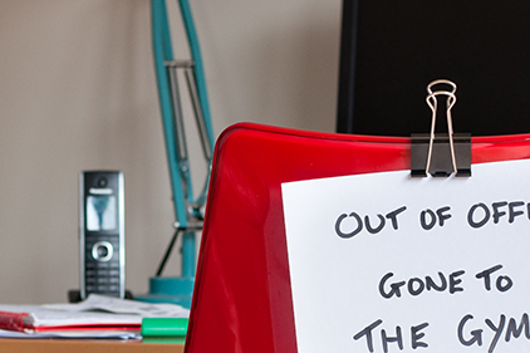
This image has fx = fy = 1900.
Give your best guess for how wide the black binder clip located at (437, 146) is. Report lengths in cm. Around 3.9 centimetres across.
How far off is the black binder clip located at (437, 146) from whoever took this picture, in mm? Depth: 1305 millimetres.
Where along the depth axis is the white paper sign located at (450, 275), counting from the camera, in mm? The camera is 1313 millimetres from the white paper sign located at (450, 275).
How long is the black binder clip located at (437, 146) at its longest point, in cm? around 6.7 centimetres
